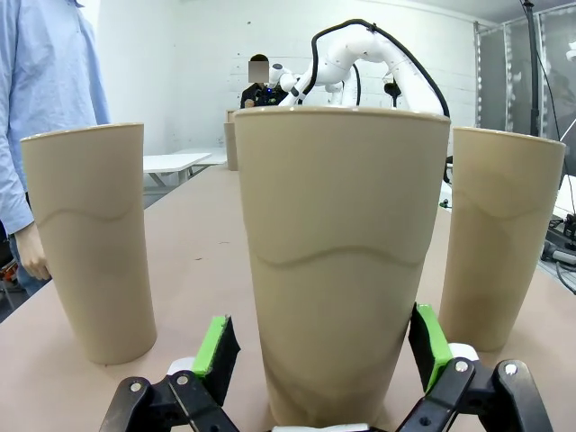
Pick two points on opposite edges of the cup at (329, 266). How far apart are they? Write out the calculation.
True size ~ 6.5 cm
Edge pixels: (251, 266), (422, 266)
Apparent size = 422 - 251 = 171 px
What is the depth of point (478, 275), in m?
0.193
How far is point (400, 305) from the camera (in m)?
0.115
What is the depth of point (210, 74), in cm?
335.5
